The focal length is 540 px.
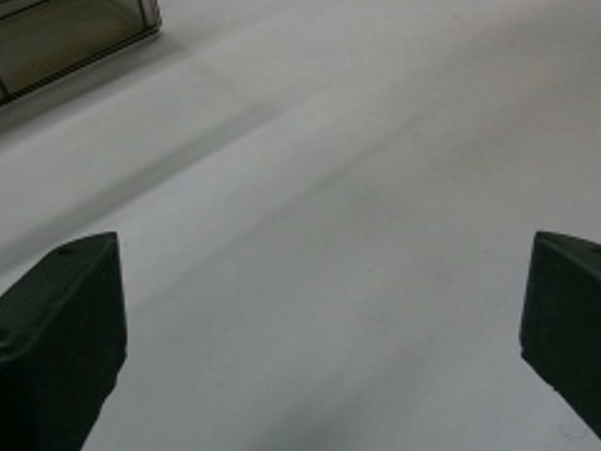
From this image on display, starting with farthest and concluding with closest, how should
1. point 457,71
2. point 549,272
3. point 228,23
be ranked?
point 228,23
point 457,71
point 549,272

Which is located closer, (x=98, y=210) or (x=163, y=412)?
(x=163, y=412)

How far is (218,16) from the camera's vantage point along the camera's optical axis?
0.936ft

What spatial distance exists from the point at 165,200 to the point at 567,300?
0.148 meters

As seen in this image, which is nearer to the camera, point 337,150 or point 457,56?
point 337,150

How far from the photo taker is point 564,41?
26.8cm

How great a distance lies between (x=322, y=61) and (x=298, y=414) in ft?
0.558

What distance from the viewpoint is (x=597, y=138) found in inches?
8.74

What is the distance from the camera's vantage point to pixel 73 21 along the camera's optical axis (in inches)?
9.33

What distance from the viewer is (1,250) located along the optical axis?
18.5 cm

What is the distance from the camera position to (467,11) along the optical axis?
0.941 feet

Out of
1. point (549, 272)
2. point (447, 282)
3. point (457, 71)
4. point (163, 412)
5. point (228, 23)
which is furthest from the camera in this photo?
point (228, 23)

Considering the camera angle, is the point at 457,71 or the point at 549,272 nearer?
the point at 549,272

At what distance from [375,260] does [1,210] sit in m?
0.139

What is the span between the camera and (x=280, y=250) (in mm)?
185

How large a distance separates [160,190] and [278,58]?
3.79 inches

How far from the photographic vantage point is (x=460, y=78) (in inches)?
9.78

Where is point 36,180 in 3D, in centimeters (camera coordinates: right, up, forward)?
(-10.3, 1.8, 20.7)

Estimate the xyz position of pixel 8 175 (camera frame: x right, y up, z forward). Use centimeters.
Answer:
(-11.6, 2.0, 20.9)

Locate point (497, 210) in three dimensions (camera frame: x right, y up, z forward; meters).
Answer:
(0.071, 0.005, 0.197)

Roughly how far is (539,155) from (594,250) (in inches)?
5.51

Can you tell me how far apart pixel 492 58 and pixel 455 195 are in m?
0.095

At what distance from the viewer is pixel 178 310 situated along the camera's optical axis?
0.170m
